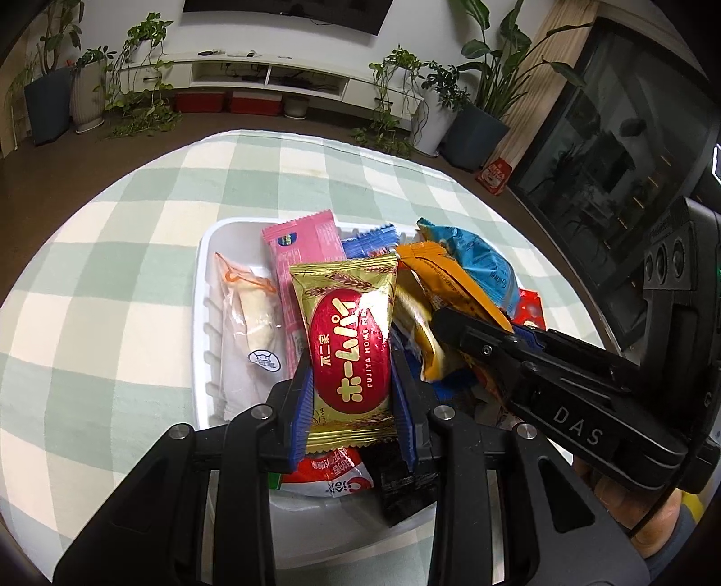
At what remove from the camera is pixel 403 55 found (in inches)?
55.44

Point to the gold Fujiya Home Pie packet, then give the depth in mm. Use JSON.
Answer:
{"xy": [349, 356], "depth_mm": 107}

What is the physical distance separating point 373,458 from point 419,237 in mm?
185

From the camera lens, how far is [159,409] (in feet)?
0.385

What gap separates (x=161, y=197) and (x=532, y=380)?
31.0 cm

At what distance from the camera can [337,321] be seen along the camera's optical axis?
0.371 ft

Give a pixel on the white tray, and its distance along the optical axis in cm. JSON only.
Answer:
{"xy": [203, 253], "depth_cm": 15.2}

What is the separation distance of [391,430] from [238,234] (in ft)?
0.518

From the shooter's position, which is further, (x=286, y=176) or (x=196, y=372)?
(x=286, y=176)

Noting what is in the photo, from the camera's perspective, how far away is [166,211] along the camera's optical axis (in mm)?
202

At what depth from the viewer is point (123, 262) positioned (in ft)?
0.522

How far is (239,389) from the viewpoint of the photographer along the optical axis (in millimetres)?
127

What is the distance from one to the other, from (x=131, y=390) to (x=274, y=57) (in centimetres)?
192.8

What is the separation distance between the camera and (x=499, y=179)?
2.024 meters

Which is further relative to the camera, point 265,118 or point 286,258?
point 265,118

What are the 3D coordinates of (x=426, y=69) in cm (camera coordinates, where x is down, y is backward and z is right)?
(-167.5, -156.8, 56.5)

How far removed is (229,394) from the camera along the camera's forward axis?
12.3cm

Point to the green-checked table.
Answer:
[113,280]

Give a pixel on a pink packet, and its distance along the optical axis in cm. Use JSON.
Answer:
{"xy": [311, 253], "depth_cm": 17.5}

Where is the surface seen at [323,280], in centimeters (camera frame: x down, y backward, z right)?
(-0.4, -12.5, -1.3)

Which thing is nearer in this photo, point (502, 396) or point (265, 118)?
point (502, 396)
